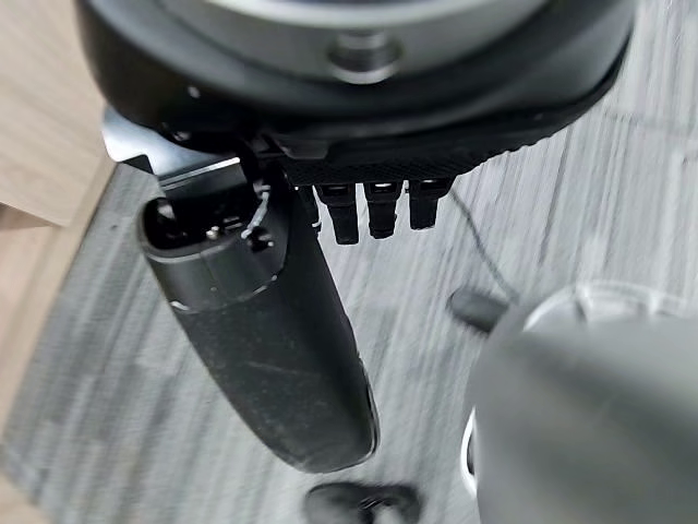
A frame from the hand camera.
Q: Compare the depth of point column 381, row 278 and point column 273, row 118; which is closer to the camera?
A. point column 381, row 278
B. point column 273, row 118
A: B. point column 273, row 118
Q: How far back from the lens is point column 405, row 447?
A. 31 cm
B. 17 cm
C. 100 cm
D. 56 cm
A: D. 56 cm
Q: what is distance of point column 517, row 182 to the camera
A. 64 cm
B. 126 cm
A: A. 64 cm
